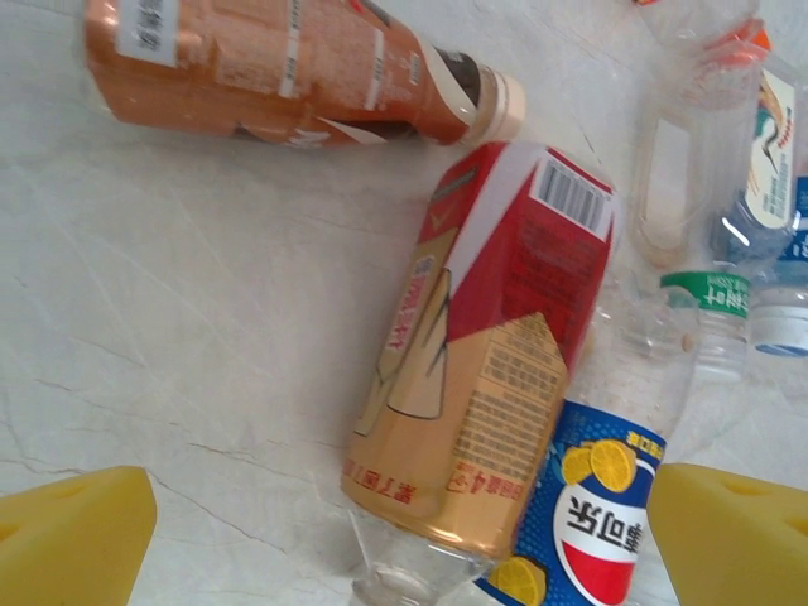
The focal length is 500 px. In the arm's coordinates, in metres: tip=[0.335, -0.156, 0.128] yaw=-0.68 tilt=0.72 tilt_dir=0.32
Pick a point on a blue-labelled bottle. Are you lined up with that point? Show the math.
Blue-labelled bottle: at (606, 518)
Spot straight below the gripper: (277, 432)
Error right in the picture ≈ 0.102 m
Error up in the picture ≈ -0.029 m
Picture right, in the arm's axes = (cos(yaw), sin(yaw)) = (cos(-0.68), sin(-0.68)) = (0.778, -0.629)
Picture up, in the arm's axes = (-sin(yaw), cos(yaw)) = (0.629, 0.778)
Move = error right × picture right + error up × picture up = 0.102 × (0.778, -0.629) + (-0.029) × (0.629, 0.778) = (0.061, -0.087) m
New position = tip + move = (0.335, -0.156) + (0.061, -0.087) = (0.396, -0.243) m
Distance to move = √(0.061² + (-0.087)²) = 0.106 m
Lined up (within 0.02 m)? 0.106 ≥ 0.02, so no
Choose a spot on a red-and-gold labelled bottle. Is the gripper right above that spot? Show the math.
Red-and-gold labelled bottle: at (493, 341)
Spot straight below the gripper: (277, 432)
Error right in the picture ≈ 0.052 m
Error up in the picture ≈ 0.032 m
Picture right, in the arm's axes = (cos(yaw), sin(yaw)) = (cos(-0.68), sin(-0.68)) = (0.778, -0.629)
Picture up, in the arm's axes = (-sin(yaw), cos(yaw)) = (0.629, 0.778)
Move = error right × picture right + error up × picture up = 0.052 × (0.778, -0.629) + 0.032 × (0.629, 0.778) = (0.061, -0.008) m
New position = tip + move = (0.335, -0.156) + (0.061, -0.008) = (0.396, -0.164) m
Distance to move = √(0.061² + (-0.008)²) = 0.062 m
Lined up (within 0.02 m)? 0.062 ≥ 0.02, so no
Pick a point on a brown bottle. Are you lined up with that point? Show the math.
Brown bottle: at (278, 63)
Spot straight below the gripper: (277, 432)
Error right in the picture ≈ -0.016 m
Error up in the picture ≈ 0.113 m
Picture right, in the arm's axes = (cos(yaw), sin(yaw)) = (cos(-0.68), sin(-0.68)) = (0.778, -0.629)
Picture up, in the arm's axes = (-sin(yaw), cos(yaw)) = (0.629, 0.778)
Move = error right × picture right + error up × picture up = -0.016 × (0.778, -0.629) + 0.113 × (0.629, 0.778) = (0.059, 0.098) m
New position = tip + move = (0.335, -0.156) + (0.059, 0.098) = (0.394, -0.058) m
Distance to move = √(0.059² + 0.098²) = 0.114 m
Lined up (within 0.02 m)? 0.114 ≥ 0.02, so no
